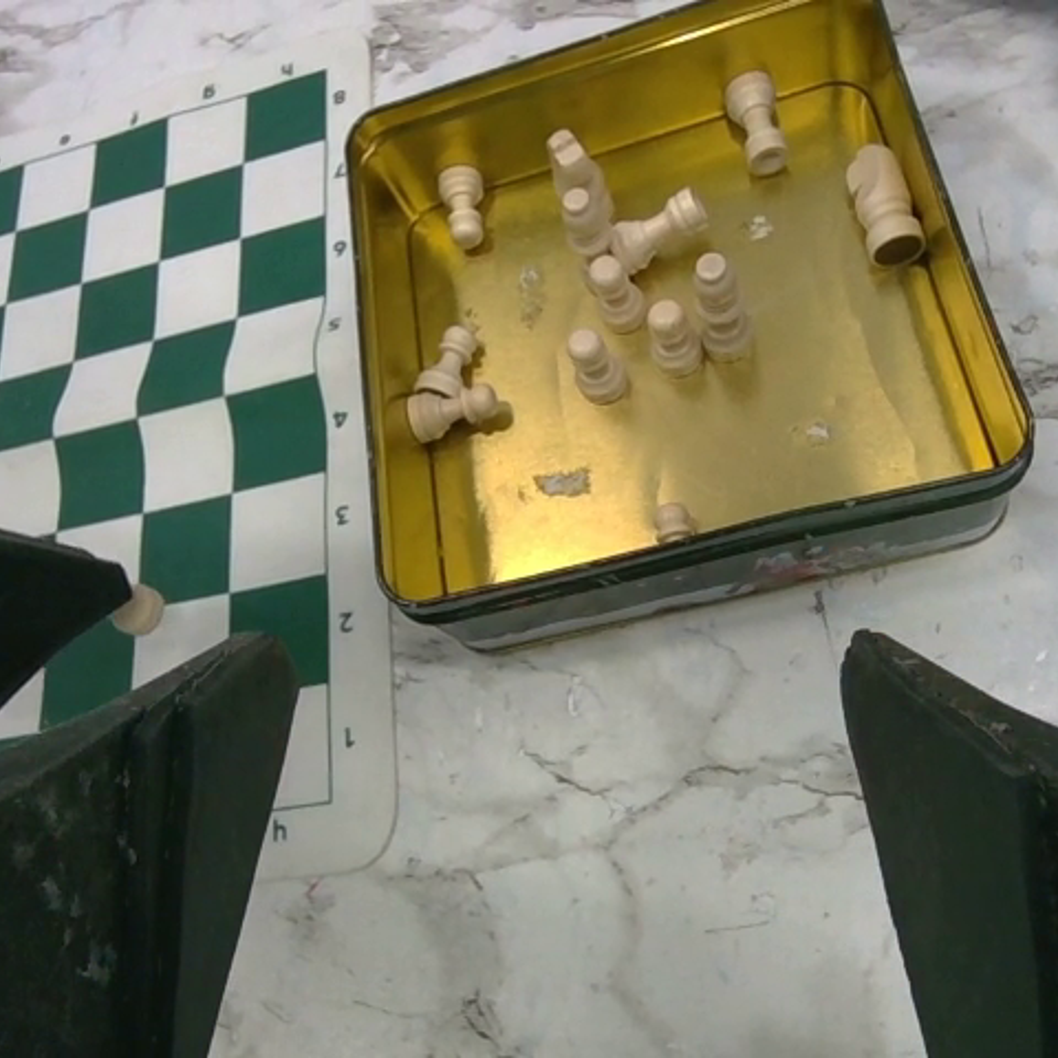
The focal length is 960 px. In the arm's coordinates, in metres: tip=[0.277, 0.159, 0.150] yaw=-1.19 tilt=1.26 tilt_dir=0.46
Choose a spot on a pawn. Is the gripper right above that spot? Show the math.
Pawn: pixel (600, 369)
Spot straight below the gripper: (706, 771)
Error right in the image ≈ -0.023 m
Error up in the image ≈ 0.120 m
Image right, in the arm's axes = (cos(yaw), sin(yaw)) = (cos(-1.19), sin(-1.19)) = (0.372, -0.928)
Image up, in the arm's axes = (-sin(yaw), cos(yaw)) = (0.928, 0.372)
Move = error right × image right + error up × image up = -0.023 × (0.372, -0.928) + 0.120 × (0.928, 0.372) = (0.103, 0.066) m
New position = tip + move = (0.277, 0.159) + (0.103, 0.066) = (0.380, 0.225) m
Distance to move = √(0.103² + 0.066²) = 0.122 m
Lined up (within 0.02 m)? 0.122 ≥ 0.02, so no
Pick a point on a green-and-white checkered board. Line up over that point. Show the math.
Green-and-white checkered board: pixel (42, 331)
Spot straight below the gripper: (706, 771)
Error right in the image ≈ -0.261 m
Error up in the image ≈ 0.185 m
Image right, in the arm's axes = (cos(yaw), sin(yaw)) = (cos(-1.19), sin(-1.19)) = (0.372, -0.928)
Image up, in the arm's axes = (-sin(yaw), cos(yaw)) = (0.928, 0.372)
Move = error right × image right + error up × image up = -0.261 × (0.372, -0.928) + 0.185 × (0.928, 0.372) = (0.075, 0.311) m
New position = tip + move = (0.277, 0.159) + (0.075, 0.311) = (0.352, 0.470) m
Distance to move = √(0.075² + 0.311²) = 0.320 m
Lined up before the move (within 0.02 m)? 0.320 ≥ 0.02, so no
